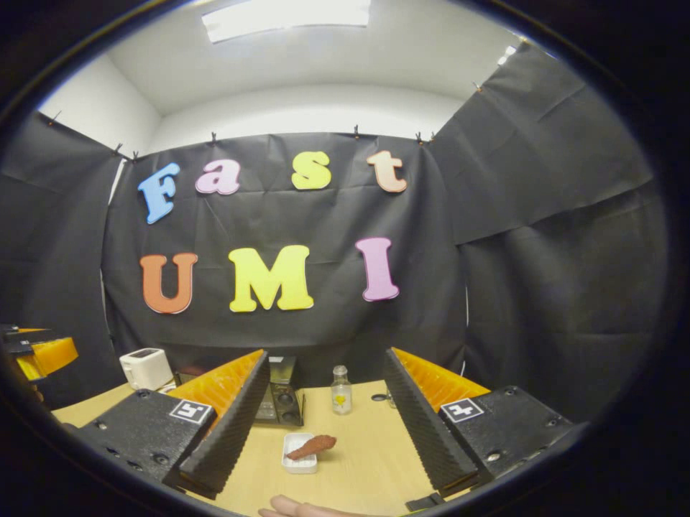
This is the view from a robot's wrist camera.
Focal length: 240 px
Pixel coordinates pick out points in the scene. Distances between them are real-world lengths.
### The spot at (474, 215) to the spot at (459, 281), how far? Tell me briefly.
Approximately 0.374 m.

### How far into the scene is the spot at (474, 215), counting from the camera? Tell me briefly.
0.967 m.

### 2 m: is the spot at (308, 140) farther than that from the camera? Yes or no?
No.

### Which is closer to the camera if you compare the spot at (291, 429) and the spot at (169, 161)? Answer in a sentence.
The spot at (291, 429) is nearer.

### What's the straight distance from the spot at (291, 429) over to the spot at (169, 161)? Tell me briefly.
Somewhere around 1.554 m.

